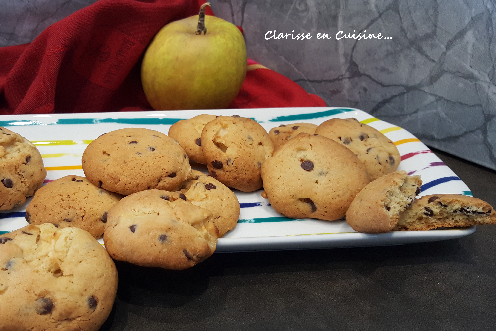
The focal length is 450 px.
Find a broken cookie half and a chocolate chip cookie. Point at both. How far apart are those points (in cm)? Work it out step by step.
Broken cookie half: pixel (383, 202), depth ≈ 23.7 cm
Chocolate chip cookie: pixel (159, 230), depth ≈ 21.9 cm
Difference across the image ≈ 11.6 cm
Depth difference = 23.7 - 21.9 = 1.8 cm
Straight-line distance = √(difference across the image² + depth difference²) = √(11.6² + 1.8²) = 11.7 cm
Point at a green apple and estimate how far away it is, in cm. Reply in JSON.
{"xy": [194, 64], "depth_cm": 36.3}
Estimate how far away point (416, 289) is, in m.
0.242
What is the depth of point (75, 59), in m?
0.386
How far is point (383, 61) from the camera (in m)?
0.394
